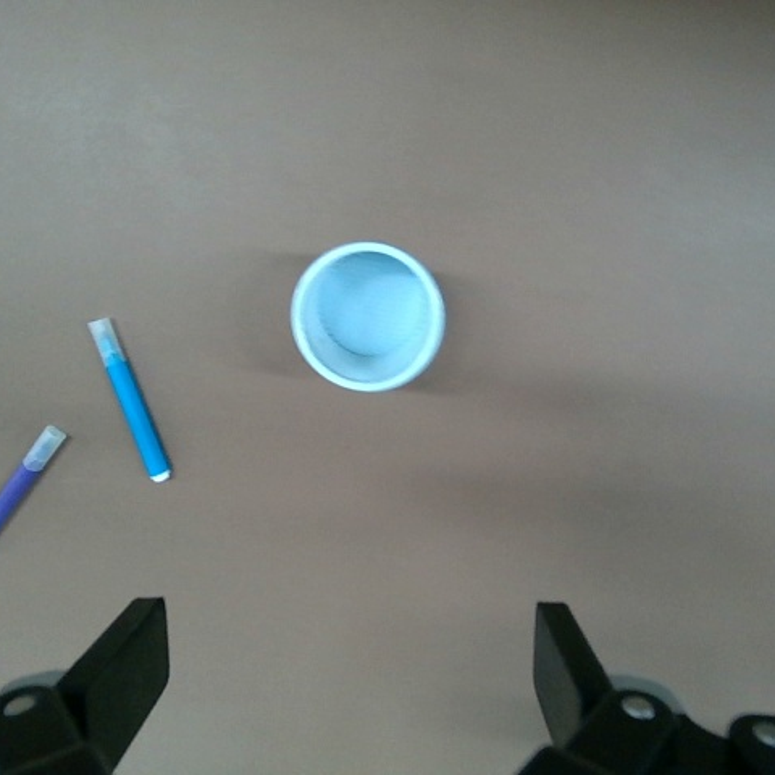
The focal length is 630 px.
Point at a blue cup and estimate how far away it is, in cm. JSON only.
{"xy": [367, 318], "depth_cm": 47.1}
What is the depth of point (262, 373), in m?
0.483
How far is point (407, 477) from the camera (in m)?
0.504
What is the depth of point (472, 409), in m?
0.493
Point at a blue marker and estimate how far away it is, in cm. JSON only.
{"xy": [131, 401], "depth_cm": 47.6}
